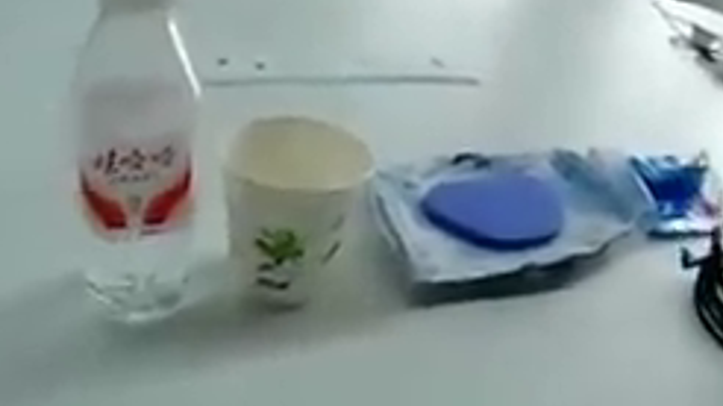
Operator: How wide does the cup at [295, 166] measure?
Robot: Approx. 5.7 centimetres
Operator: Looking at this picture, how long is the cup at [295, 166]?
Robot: Approx. 9.7 centimetres
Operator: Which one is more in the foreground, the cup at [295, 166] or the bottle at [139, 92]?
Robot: The bottle
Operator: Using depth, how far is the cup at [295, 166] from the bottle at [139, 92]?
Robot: Approx. 10.8 centimetres
